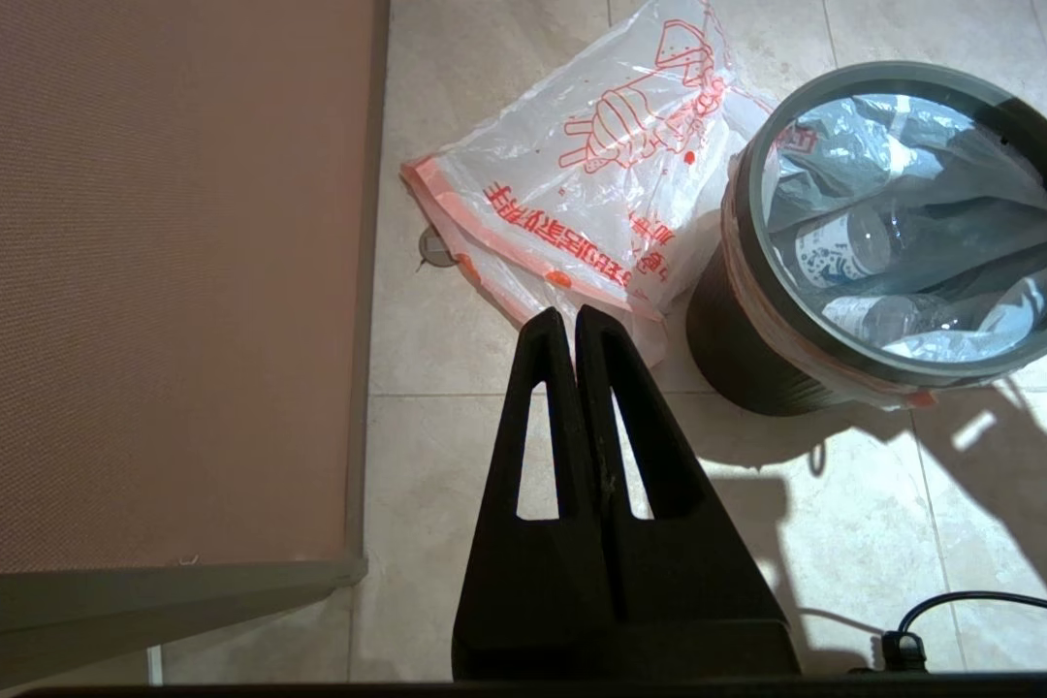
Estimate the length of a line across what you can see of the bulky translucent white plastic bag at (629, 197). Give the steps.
Physical size ≈ 40.6 cm
Edges: (486, 293), (768, 105)
Size in the image = √((768 - 486)² + (293 - 105)²) = 339 px
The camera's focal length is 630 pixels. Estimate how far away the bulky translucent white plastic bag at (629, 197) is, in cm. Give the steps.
Depth = focal length × physical size / size in the image = 630 × 40.6 / 339 = 75.5 cm
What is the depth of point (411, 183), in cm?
74.9
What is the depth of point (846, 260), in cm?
49.6
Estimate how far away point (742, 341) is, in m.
0.566
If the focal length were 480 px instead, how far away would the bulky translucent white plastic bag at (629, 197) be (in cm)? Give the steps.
Depth = focal length × physical size / size in the image = 480 × 40.6 / 339 = 57.5 cm
